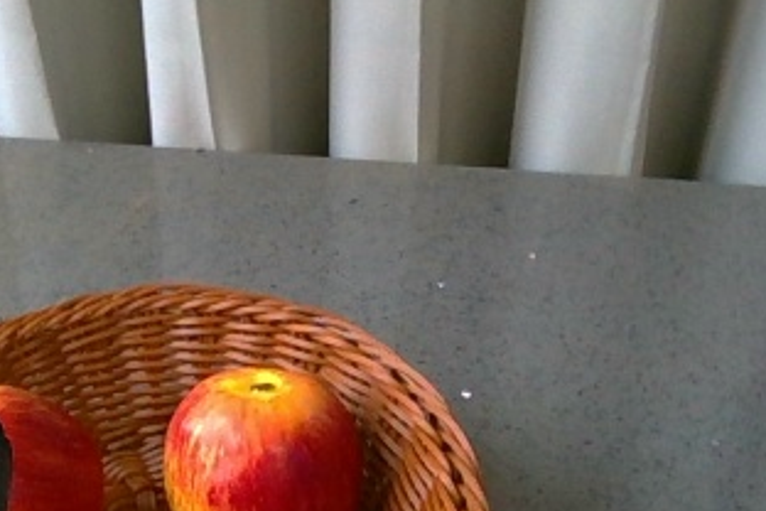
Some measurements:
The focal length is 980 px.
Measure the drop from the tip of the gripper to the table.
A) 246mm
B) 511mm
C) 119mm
A

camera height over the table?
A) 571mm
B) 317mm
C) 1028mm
B

